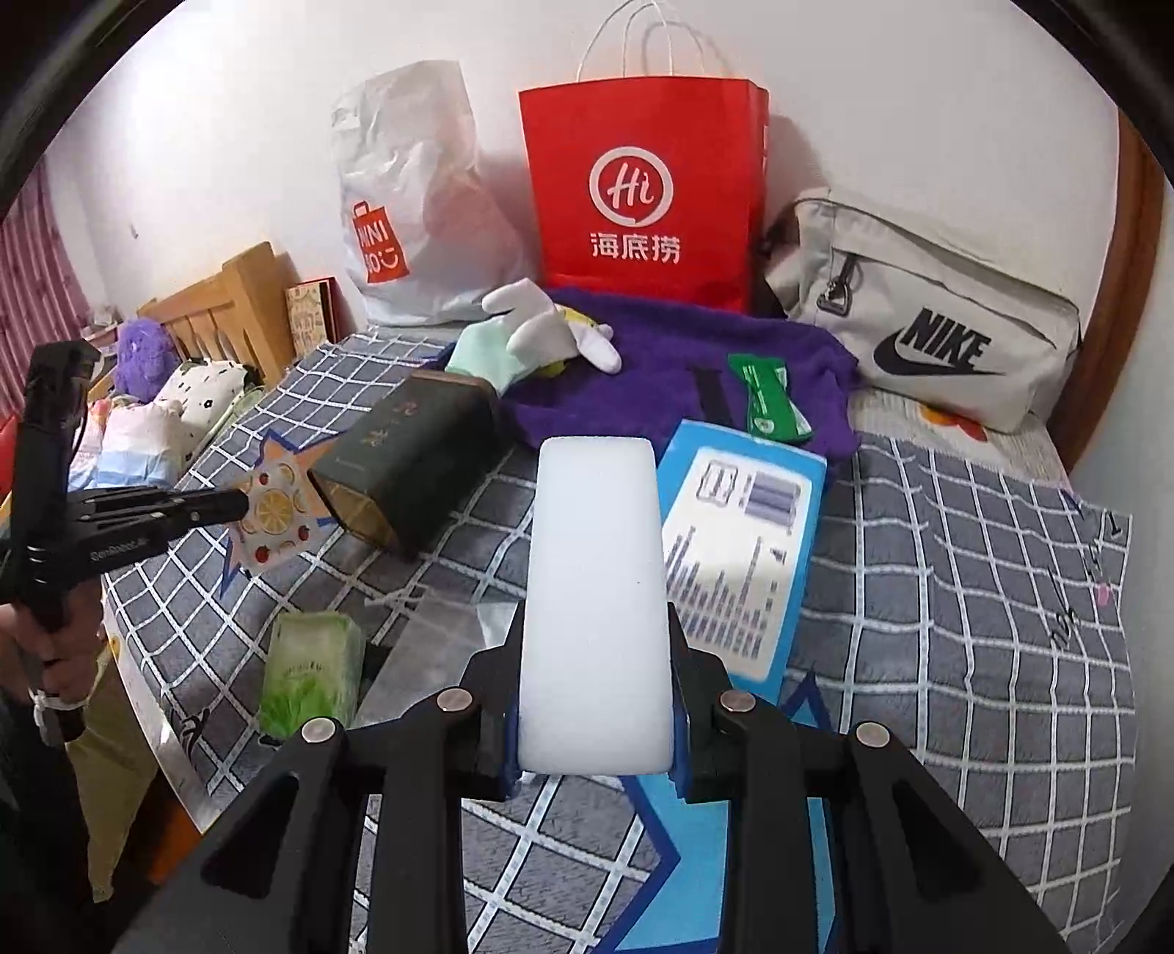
Between the white foam block @ (595, 572) and the grey sling bag @ (931, 323), the distance is 41 centimetres.
Going straight from the green tissue pack @ (312, 676) to the dark green box @ (411, 462) covers 14 centimetres.
Between the red bag @ (637, 183) and the purple towel @ (660, 368), the distance is 19 centimetres.
